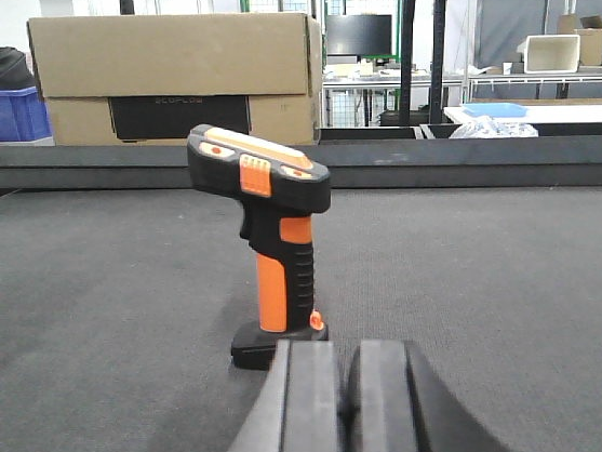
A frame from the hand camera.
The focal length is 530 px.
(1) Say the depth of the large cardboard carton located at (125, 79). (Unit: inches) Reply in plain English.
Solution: Looking through the camera, the large cardboard carton located at (125, 79) is about 37.0 in away.
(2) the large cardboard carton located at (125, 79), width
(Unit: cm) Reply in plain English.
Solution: Side to side, the width of the large cardboard carton located at (125, 79) is about 21.4 cm.
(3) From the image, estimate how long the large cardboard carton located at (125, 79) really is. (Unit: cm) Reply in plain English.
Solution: A ruler laid along the large cardboard carton located at (125, 79) would read about 49.3 cm.
